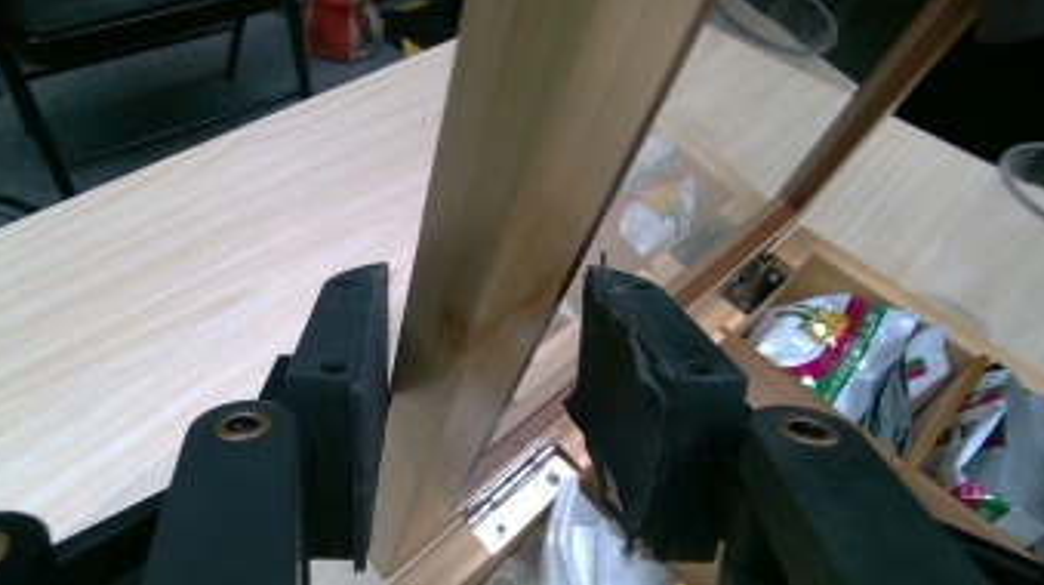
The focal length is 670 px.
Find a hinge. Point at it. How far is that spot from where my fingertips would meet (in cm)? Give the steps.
Where the fingertips would meet: at (488, 334), depth ≈ 11.4 cm
Hinge: at (500, 512), depth ≈ 19.2 cm
Forward = object depth - fingertip depth = 19.2 - 11.4 = 7.8 cm
Right of the fingertips ≈ 1.0 cm
Down from the fingertips ≈ 5.7 cm
Total distance = √(forward² + right² + down²) = √(7.8² + 1.0² + 5.7²) = 9.7 cm
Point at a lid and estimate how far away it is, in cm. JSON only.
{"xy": [558, 26], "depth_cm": 5.9}
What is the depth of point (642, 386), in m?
0.080
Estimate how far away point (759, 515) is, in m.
0.067
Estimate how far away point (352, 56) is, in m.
1.561
